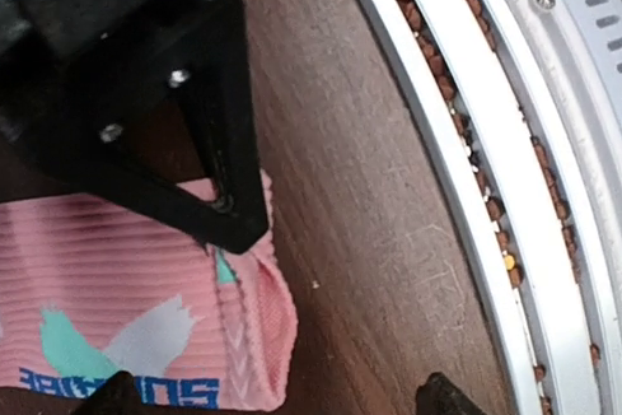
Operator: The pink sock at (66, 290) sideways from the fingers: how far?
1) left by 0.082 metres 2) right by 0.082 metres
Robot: 1
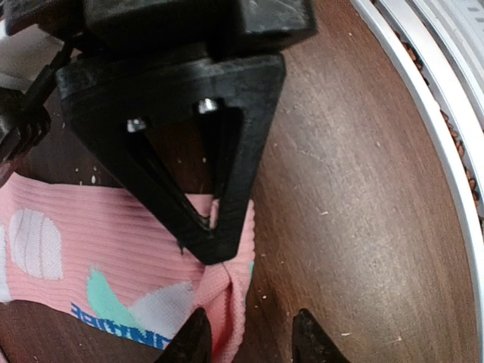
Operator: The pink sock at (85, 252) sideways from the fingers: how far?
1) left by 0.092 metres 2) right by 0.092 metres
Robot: 1
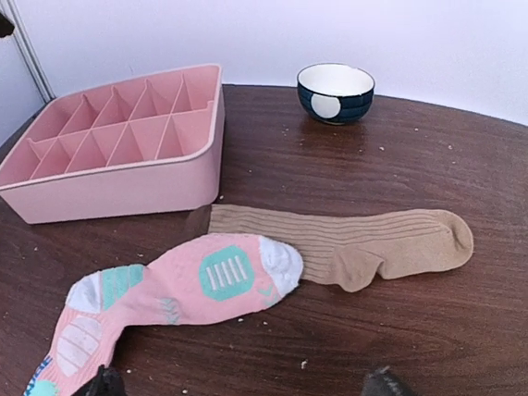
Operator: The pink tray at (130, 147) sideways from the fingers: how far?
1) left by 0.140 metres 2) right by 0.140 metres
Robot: 1
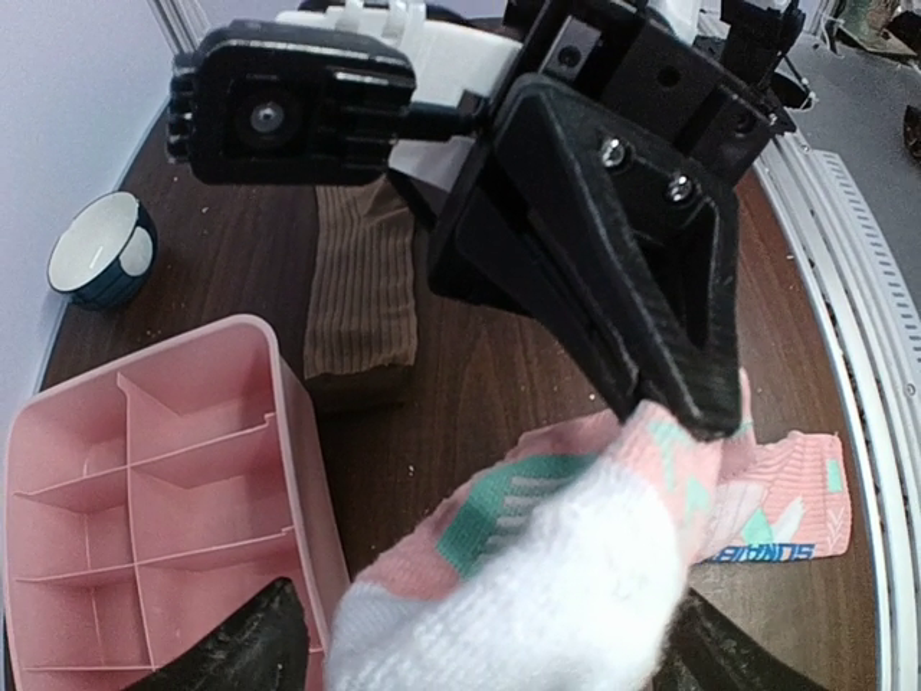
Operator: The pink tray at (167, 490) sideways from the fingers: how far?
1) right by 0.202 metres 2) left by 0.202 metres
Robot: 2
